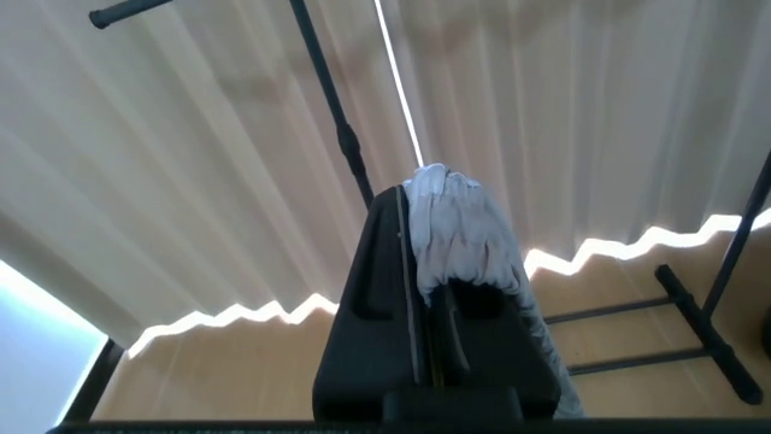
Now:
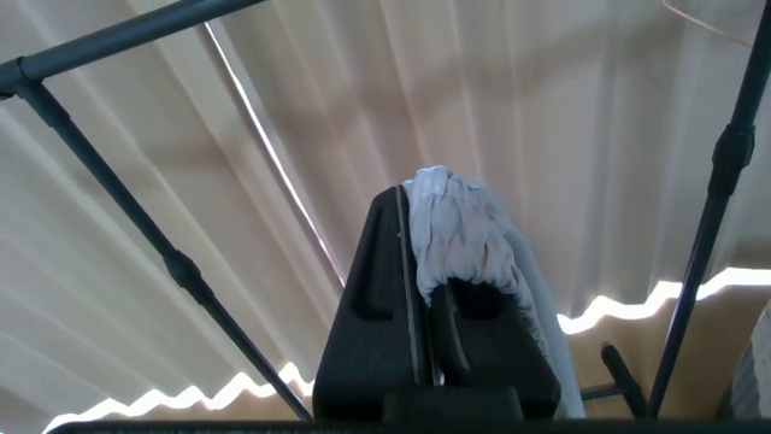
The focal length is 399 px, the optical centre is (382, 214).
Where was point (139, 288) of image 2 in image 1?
[245, 199]
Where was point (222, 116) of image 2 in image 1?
[353, 28]
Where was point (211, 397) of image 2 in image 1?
[289, 312]
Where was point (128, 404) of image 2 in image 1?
[213, 315]
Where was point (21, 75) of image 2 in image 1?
out of view
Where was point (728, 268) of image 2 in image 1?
out of view
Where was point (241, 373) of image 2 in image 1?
[316, 293]
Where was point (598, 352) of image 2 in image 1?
[652, 271]
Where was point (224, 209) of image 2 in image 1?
hidden
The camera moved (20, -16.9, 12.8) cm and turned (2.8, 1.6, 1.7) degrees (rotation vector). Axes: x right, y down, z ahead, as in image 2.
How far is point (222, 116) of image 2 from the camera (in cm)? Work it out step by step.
Same point in image 1: (353, 28)
Lens distortion: small
Without the rotation = (353, 28) rotated by (-2.8, -1.6, -1.7) degrees = (337, 52)
Shift in x = 337 - 222 = 115 px
Pixels from centre = 337 - 382 = -45 px
Depth = (focal length · move right - pixels from centre · move ahead) / shift = (399 · 20 - (-45) · 12.8) / 115 = (7980 - (-576)) / 115 = 8556 / 115 = 74.4 cm
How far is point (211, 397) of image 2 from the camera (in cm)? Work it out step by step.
Same point in image 1: (289, 312)
Lens distortion: small
Without the rotation = (289, 312) rotated by (-2.8, -1.6, -1.7) degrees = (279, 337)
Shift in x = 279 - 211 = 68 px
Pixels from centre = 279 - 382 = -103 px
Depth = (focal length · move right - pixels from centre · move ahead) / shift = (399 · 20 - (-103) · 12.8) / 68 = (7980 - (-1318.4)) / 68 = 9298.4 / 68 = 136.7 cm
